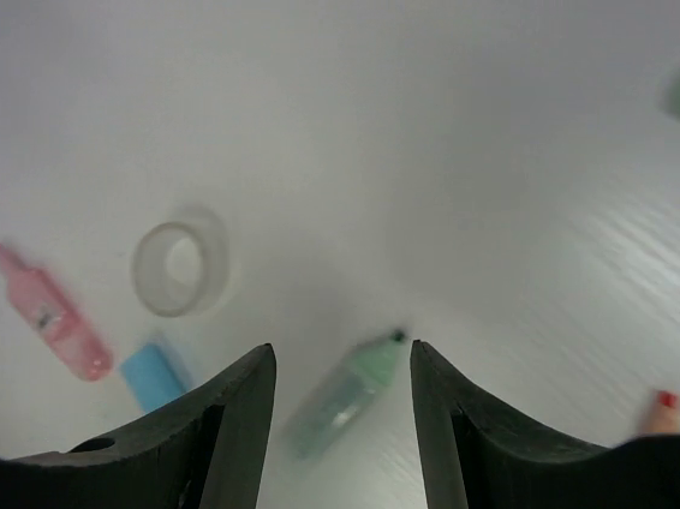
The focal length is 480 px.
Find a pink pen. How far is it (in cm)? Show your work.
Position in the image: (35, 294)
Edges: (31, 325), (64, 297)
Span in the image = sqrt((64 - 31)^2 + (325 - 297)^2) = 43 px
Actual span ≈ 2.5 cm
Distance = focal length * actual span / span in the image = 480 * 2.5 / 43 = 27.9 cm
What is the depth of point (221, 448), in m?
0.092
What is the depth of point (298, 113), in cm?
24.1
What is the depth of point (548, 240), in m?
0.212
